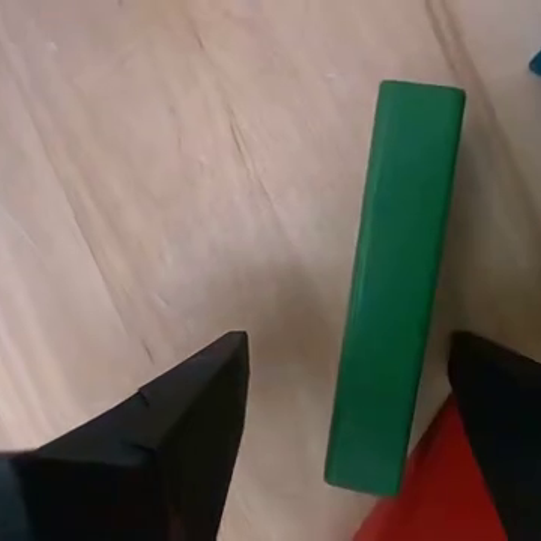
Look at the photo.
Which way does the long green block at (395,271) travel if it's shoved outward, away from the photo's middle, left or right? Right
Is the claim 'the long green block at (395,271) is not on the left side of the photo' correct? Yes
